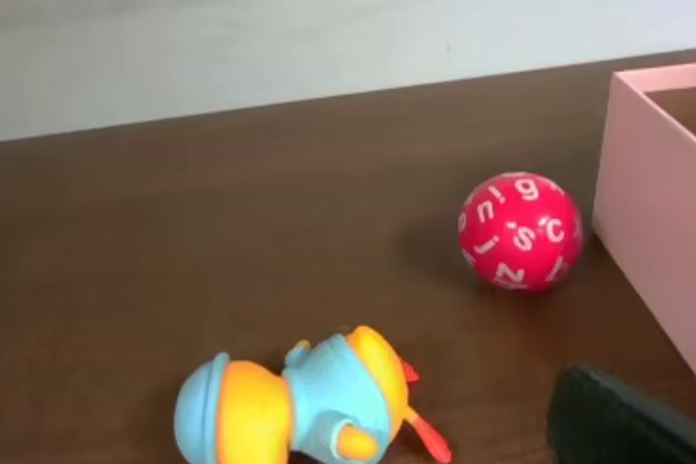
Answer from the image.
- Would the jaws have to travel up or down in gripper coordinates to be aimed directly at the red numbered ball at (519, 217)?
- It's down in the gripper's frame.
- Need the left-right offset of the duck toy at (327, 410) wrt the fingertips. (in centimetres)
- 2.6 cm right or so.
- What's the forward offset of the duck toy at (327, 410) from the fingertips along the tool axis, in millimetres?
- 112 mm forward.
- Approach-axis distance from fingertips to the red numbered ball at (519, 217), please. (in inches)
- That'd be 8.2 in.
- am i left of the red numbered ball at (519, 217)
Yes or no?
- yes
